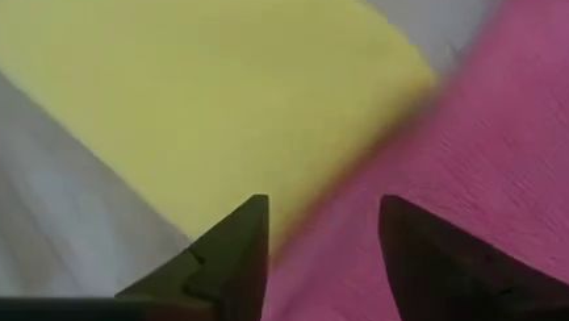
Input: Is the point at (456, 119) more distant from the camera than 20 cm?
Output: No.
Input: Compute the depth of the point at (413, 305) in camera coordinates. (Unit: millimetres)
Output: 87 mm.
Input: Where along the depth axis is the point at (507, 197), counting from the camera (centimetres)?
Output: 13 cm.
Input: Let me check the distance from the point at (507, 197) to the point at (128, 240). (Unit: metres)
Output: 0.15 m.
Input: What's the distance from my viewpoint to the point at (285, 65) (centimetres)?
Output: 16 cm.
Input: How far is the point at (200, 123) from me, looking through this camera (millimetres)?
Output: 168 mm.
